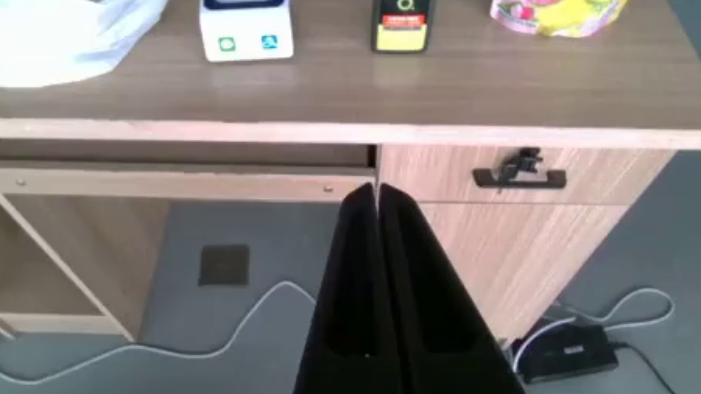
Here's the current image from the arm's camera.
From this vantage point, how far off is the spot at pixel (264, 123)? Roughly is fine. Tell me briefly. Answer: Close to 49 cm.
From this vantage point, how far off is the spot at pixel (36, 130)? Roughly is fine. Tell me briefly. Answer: Close to 48 cm.
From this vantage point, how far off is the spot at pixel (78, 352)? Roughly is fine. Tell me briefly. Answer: Close to 99 cm.
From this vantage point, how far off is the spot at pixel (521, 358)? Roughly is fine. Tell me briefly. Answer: Close to 103 cm.
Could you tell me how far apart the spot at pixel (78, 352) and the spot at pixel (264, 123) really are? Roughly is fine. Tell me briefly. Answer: Looks like 78 cm.
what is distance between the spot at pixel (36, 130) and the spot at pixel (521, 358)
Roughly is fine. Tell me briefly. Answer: approx 94 cm
